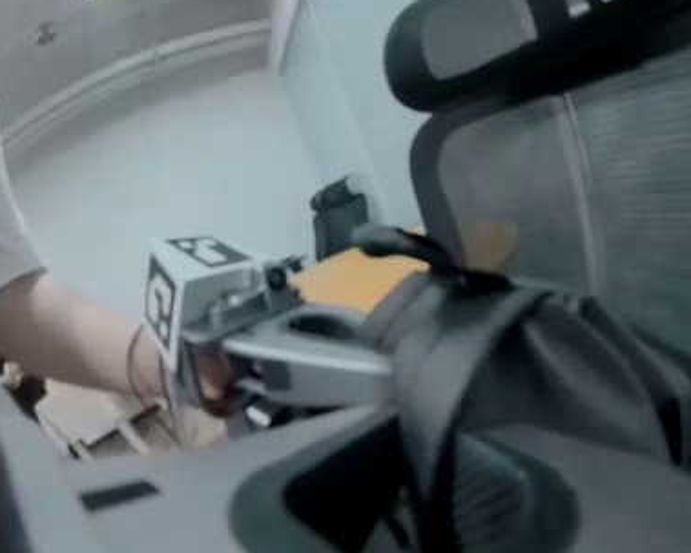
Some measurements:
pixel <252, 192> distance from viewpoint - 253.2cm.
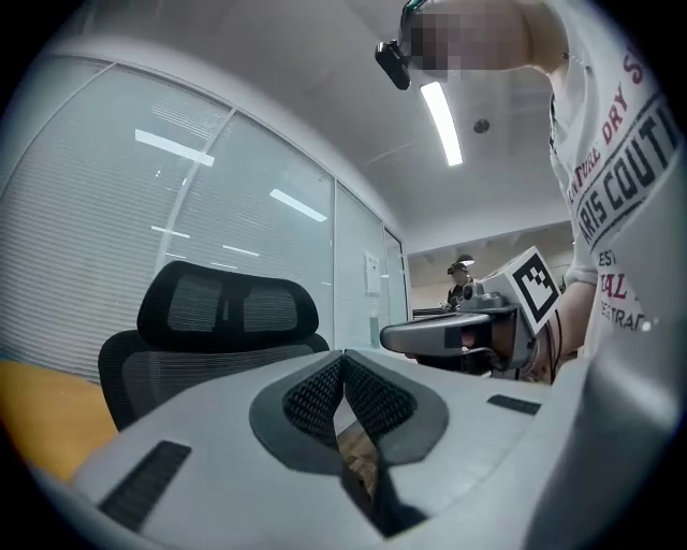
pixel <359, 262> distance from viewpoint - 161.1cm.
